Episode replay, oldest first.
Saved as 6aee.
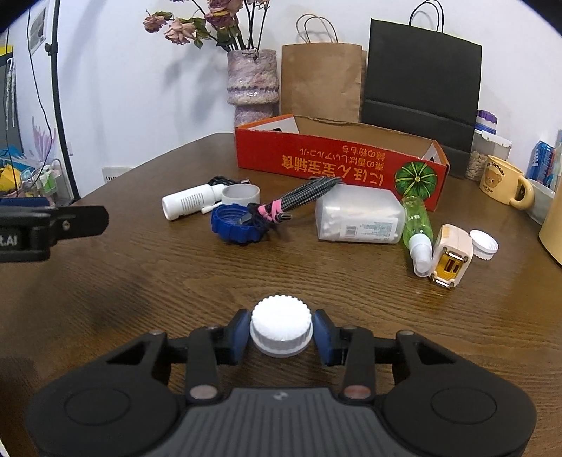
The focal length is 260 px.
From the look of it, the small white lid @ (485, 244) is 235 mm from the camera.
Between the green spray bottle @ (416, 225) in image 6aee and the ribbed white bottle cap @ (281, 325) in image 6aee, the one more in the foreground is the ribbed white bottle cap.
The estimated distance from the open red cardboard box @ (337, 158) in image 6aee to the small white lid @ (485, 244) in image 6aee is 229 mm.
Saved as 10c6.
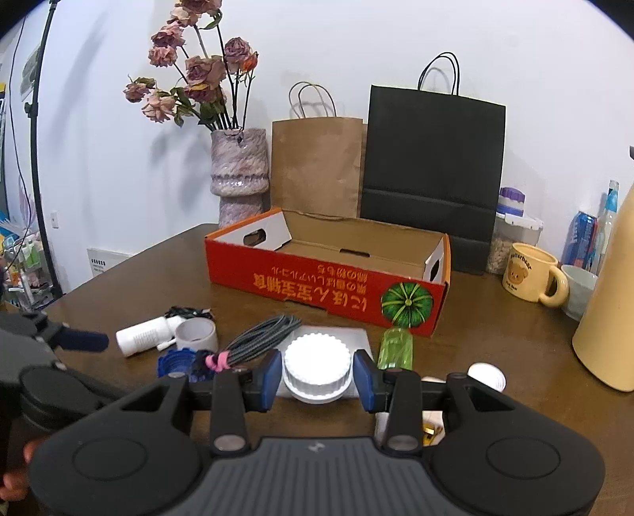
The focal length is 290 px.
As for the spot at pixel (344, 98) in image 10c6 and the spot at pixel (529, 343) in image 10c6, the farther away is the spot at pixel (344, 98) in image 10c6.
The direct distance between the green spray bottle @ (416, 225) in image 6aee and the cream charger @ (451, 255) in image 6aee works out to 55 mm.
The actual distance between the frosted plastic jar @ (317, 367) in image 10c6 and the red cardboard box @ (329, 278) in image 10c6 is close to 214 mm.
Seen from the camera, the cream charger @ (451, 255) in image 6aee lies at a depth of 190 mm.
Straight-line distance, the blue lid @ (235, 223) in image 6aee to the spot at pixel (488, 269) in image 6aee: 282 mm.
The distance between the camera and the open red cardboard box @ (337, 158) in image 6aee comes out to 348 mm.
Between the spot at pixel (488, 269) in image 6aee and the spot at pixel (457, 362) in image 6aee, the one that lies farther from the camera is the spot at pixel (488, 269) in image 6aee.
